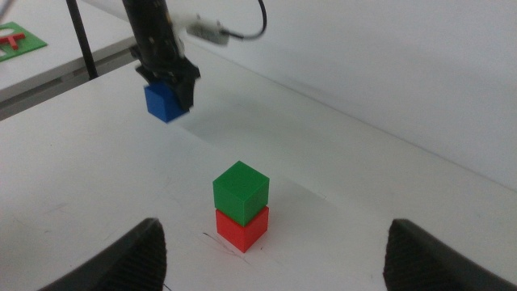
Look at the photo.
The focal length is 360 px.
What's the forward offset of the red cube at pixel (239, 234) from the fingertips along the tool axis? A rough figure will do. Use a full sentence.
Depth-wise, along the approach, the red cube at pixel (239, 234) lies in front of the fingers by 31 cm.

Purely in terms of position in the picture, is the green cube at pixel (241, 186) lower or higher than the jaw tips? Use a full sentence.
In the picture, the green cube at pixel (241, 186) appears higher than the jaw tips.

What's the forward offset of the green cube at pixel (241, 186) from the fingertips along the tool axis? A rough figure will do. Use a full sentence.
Depth-wise, along the approach, the green cube at pixel (241, 186) lies in front of the fingers by 29 cm.

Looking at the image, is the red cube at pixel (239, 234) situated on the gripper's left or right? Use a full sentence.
With the gripper as reference, the red cube at pixel (239, 234) sits to the left.

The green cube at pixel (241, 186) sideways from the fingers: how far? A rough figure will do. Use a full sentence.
For the fingers to line up with the green cube at pixel (241, 186), the hand should shift 3 cm to the left.

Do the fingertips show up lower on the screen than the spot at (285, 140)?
Yes.

